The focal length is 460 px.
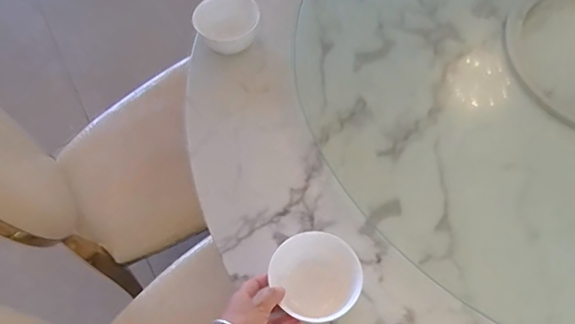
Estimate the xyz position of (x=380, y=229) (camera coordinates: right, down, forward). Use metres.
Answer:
(0.130, 0.095, 0.640)

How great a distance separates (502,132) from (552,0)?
1.053 feet

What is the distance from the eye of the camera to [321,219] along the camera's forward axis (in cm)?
65.7

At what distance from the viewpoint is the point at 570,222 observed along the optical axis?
0.631 metres

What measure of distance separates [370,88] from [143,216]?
58.5cm

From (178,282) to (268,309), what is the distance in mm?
474

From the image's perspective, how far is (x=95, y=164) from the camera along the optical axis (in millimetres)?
1066

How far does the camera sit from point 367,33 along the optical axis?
83.5cm

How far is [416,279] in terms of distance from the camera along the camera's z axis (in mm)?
606

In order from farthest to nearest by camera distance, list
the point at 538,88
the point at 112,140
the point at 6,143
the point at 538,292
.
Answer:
the point at 112,140 → the point at 6,143 → the point at 538,88 → the point at 538,292

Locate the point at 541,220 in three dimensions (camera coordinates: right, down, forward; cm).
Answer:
(35.2, 8.1, 63.3)

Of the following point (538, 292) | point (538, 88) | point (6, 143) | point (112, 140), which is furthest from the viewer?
point (112, 140)

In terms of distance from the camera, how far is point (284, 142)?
712 mm

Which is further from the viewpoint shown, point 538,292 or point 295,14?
point 295,14

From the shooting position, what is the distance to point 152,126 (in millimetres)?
1084

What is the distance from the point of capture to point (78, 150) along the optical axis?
1.067 meters

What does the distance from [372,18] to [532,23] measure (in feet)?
0.909

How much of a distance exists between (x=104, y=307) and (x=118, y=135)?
20.29 inches

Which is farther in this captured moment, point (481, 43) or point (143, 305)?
point (143, 305)

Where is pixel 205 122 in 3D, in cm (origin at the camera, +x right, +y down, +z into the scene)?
(-13.0, -6.2, 73.3)

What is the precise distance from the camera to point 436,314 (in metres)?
0.582

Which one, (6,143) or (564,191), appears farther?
(6,143)

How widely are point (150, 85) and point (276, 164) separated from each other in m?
0.575
